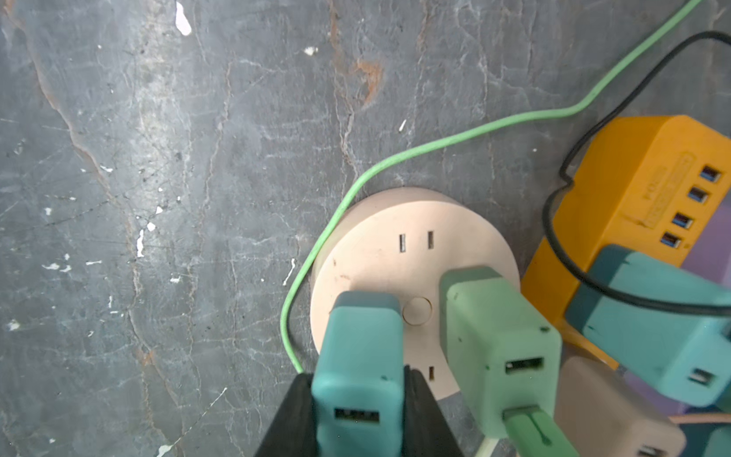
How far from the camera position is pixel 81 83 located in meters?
0.12

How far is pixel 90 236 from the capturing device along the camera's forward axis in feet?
0.46

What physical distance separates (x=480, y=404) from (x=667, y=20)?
191 mm

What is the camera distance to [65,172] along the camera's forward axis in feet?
0.42

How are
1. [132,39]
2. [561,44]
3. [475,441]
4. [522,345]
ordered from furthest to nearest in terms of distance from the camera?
1. [475,441]
2. [561,44]
3. [132,39]
4. [522,345]

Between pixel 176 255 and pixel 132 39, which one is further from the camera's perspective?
pixel 176 255

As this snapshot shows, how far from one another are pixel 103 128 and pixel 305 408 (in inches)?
5.59

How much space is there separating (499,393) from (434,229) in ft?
0.19

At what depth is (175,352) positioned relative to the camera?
162 mm

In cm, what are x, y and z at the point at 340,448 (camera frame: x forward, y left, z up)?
(8.3, 0.7, -5.6)

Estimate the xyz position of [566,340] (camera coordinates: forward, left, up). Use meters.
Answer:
(0.150, -0.098, -0.051)

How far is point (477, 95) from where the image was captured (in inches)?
5.69

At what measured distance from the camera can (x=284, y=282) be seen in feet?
0.52

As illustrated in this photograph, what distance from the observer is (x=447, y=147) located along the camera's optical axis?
0.15m

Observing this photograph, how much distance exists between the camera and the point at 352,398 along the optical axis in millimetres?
80

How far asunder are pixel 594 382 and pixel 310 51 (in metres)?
0.18

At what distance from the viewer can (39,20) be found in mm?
113

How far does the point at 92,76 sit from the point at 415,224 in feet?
0.50

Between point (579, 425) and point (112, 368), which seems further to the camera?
point (112, 368)

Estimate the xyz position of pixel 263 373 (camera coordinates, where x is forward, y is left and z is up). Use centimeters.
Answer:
(17.3, 6.0, -7.8)

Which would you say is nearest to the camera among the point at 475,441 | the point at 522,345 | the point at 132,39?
the point at 522,345

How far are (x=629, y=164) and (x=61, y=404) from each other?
0.31 metres

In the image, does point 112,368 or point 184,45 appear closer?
point 184,45
